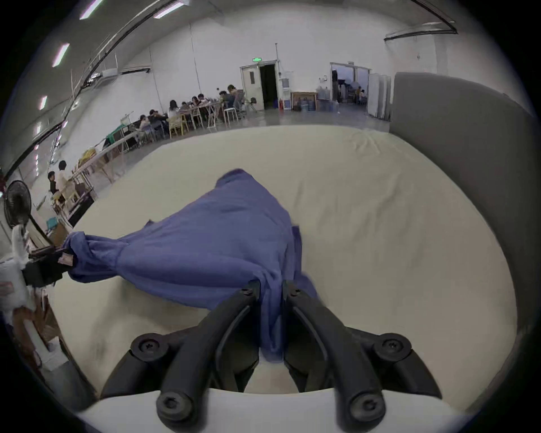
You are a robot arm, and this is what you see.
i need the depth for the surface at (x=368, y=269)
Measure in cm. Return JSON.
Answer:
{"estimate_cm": 22.3}
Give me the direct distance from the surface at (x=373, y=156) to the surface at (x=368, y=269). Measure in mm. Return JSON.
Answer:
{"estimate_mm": 529}
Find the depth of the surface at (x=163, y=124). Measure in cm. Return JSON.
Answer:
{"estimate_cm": 410.2}
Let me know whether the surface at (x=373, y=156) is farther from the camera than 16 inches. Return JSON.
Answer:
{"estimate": true}
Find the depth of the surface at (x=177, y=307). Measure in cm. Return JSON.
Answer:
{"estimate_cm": 20.5}
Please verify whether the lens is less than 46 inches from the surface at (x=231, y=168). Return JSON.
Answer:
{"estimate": true}
